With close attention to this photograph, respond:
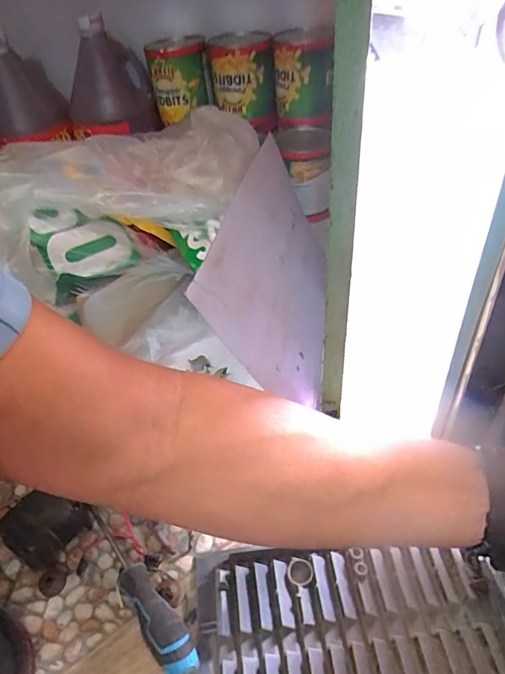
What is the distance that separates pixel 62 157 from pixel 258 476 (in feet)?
1.221

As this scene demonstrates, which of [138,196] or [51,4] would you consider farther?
[51,4]

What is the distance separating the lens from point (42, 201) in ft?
1.398

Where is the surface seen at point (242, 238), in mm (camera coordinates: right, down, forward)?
(-9, -90, 420)

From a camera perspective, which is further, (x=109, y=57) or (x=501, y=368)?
(x=109, y=57)

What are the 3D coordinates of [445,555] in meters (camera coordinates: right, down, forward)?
(0.191, 0.216, 0.452)

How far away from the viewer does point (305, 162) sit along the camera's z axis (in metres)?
0.666

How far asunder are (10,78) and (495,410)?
82.1cm

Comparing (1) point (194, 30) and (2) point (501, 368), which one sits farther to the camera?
(1) point (194, 30)

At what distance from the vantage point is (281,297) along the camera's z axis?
1.509 ft

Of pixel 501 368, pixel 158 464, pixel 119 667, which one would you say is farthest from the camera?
pixel 119 667

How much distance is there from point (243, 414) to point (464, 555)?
0.302 metres

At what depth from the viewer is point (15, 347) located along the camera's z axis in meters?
0.210

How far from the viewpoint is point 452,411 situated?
378 mm

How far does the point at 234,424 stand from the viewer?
0.938ft

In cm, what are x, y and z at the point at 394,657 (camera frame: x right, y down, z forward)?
(11.9, 27.0, 38.6)

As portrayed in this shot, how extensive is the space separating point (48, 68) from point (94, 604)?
82.4 centimetres

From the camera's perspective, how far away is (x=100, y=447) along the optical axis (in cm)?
24.9

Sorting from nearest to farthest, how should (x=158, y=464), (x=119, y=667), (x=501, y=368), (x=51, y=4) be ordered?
(x=158, y=464) → (x=501, y=368) → (x=119, y=667) → (x=51, y=4)

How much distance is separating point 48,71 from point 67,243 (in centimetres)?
54.8

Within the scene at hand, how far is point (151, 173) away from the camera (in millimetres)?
453

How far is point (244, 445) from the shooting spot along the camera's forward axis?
11.04 inches

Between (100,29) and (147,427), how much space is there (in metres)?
0.685
